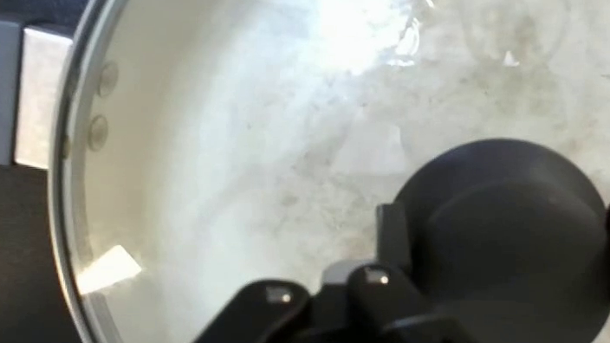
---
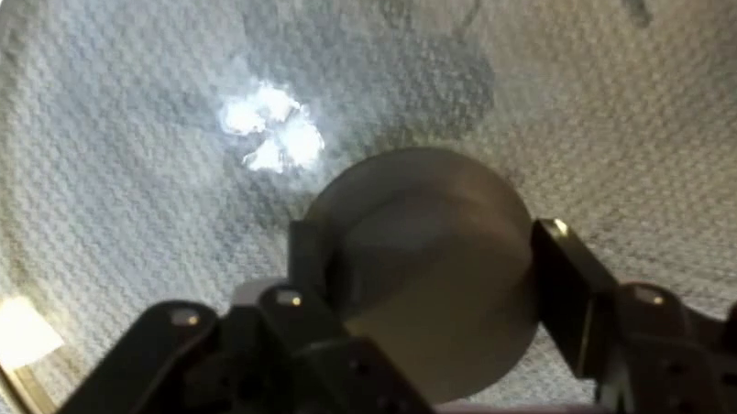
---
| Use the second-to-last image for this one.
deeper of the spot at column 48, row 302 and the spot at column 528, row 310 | spot at column 48, row 302 |
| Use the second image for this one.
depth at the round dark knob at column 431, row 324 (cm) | 15.7 |
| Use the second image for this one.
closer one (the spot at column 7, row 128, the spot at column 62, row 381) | spot at column 7, row 128 |
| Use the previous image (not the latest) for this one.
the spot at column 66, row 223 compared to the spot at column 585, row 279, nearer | spot at column 585, row 279 |
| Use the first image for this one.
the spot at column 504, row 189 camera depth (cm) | 14.8 |
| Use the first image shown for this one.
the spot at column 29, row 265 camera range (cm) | 31.2 |
